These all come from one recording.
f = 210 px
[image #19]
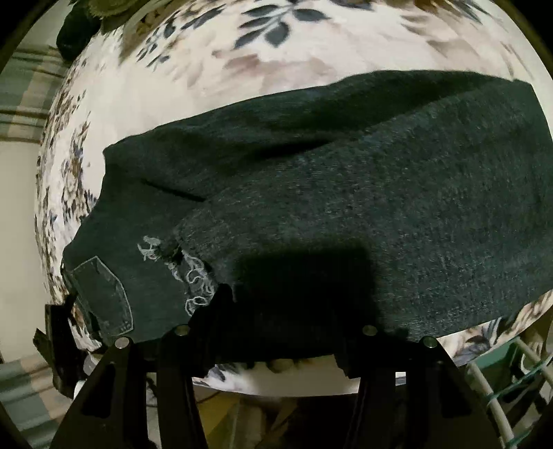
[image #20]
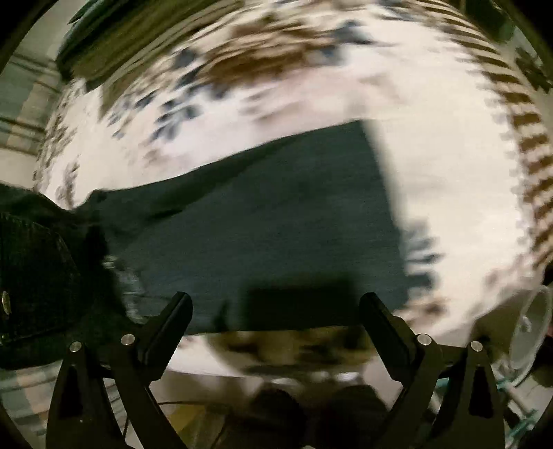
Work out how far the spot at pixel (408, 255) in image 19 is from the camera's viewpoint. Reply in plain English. Maybe 9.5cm.
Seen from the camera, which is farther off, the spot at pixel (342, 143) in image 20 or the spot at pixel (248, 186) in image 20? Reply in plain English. The more distant is the spot at pixel (248, 186) in image 20.
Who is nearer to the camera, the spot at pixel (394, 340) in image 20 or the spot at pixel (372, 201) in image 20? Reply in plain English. Looks like the spot at pixel (394, 340) in image 20.
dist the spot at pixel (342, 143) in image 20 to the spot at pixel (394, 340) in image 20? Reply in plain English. Straight line: 17.6cm.
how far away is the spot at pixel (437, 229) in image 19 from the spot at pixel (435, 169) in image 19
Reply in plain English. Roughly 3.2cm.
